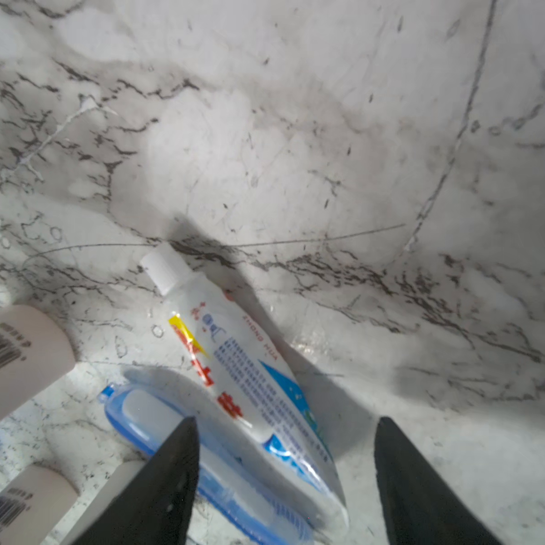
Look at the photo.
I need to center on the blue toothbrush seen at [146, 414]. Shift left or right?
The blue toothbrush seen at [146, 414]? left.

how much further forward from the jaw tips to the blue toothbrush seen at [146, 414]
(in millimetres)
23 mm more.

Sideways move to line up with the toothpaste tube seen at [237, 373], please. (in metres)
Best guess: 0.017 m to the left.

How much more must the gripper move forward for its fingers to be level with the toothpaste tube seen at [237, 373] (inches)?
0.4 in or so.

